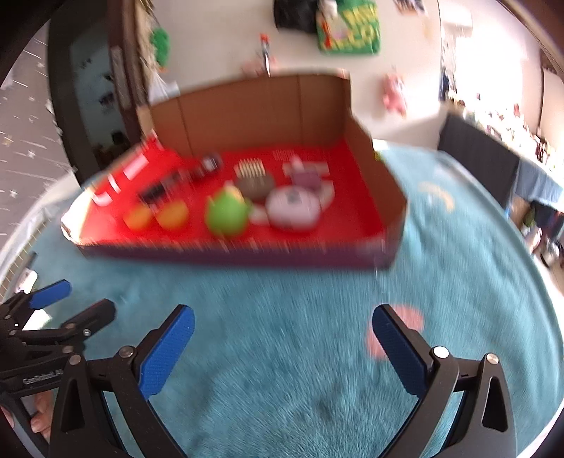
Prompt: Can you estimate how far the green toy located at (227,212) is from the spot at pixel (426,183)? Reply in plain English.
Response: Taking depth into account, the spot at pixel (426,183) and the green toy located at (227,212) are 28.2 centimetres apart.

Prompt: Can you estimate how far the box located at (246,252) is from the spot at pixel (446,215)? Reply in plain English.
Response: Taking depth into account, the spot at pixel (446,215) and the box located at (246,252) are 24.0 centimetres apart.

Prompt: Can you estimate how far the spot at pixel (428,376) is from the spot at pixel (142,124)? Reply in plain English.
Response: Taking depth into account, the spot at pixel (142,124) and the spot at pixel (428,376) are 46.2 centimetres apart.

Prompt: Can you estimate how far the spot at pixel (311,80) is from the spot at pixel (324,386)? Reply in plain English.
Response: Taking depth into account, the spot at pixel (324,386) and the spot at pixel (311,80) are 35.8 centimetres apart.

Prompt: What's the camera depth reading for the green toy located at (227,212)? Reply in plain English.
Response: The camera sees the green toy located at (227,212) at a depth of 18.2 centimetres.

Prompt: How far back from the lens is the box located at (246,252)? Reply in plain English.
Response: As far as I can tell, the box located at (246,252) is 14.0 centimetres from the camera.

